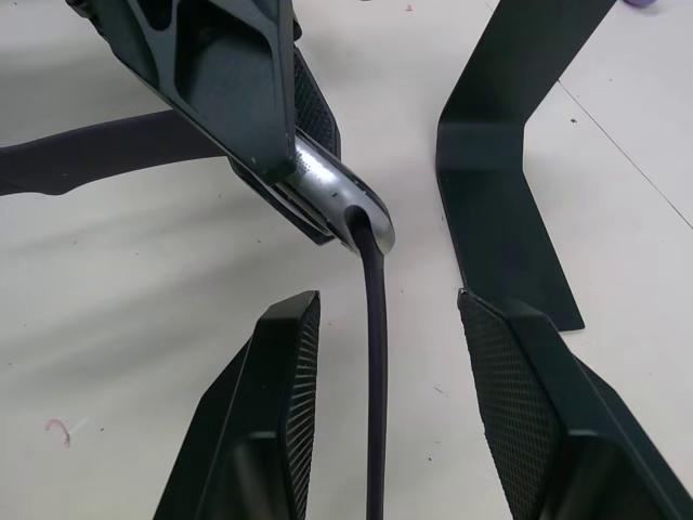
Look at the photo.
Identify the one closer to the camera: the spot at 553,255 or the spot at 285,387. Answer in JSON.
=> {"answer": "spot at 285,387"}
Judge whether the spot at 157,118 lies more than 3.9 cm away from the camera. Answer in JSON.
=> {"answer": true}
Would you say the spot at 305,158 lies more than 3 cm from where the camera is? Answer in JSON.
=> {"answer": true}
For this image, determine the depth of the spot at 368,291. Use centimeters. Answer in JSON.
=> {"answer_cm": 7.5}
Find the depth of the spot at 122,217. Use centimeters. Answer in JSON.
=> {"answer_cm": 18.3}
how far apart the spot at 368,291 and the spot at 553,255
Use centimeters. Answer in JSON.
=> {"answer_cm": 17.2}
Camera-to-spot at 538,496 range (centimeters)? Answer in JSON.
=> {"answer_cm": 6.3}
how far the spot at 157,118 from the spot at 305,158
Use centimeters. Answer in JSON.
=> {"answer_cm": 3.2}
